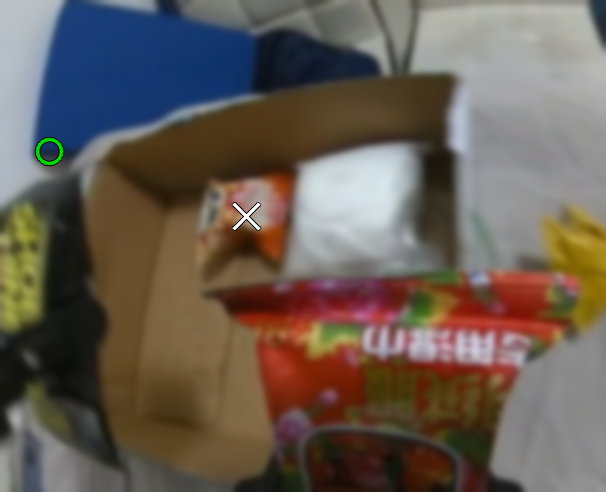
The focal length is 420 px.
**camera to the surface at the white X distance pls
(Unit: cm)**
34.1 cm.

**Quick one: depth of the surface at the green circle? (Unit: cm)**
It's about 58.3 cm away.

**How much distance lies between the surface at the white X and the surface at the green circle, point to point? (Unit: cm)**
Around 46.9 cm.

